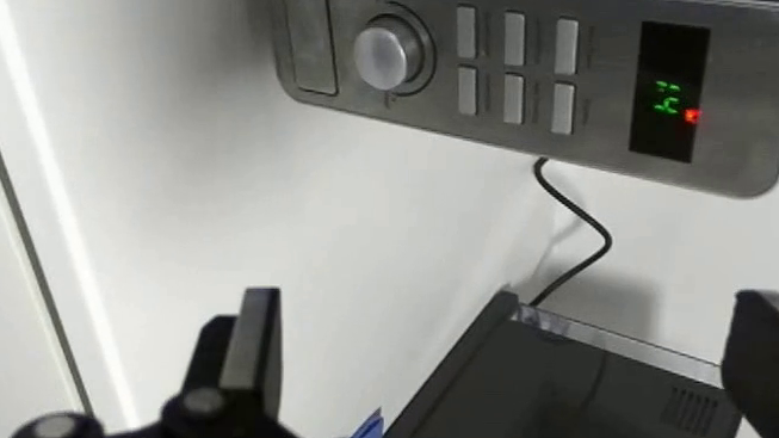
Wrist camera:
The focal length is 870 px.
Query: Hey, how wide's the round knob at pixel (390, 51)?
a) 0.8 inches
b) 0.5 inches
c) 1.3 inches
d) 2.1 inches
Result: c
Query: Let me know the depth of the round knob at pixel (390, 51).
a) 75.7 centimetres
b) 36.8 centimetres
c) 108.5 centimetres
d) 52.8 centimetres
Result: b
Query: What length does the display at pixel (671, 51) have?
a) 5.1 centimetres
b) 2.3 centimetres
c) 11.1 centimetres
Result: a
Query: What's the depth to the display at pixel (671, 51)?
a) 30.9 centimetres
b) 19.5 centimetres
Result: a
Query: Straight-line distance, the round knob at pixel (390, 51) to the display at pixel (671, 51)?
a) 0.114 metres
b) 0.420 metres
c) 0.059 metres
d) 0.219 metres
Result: a
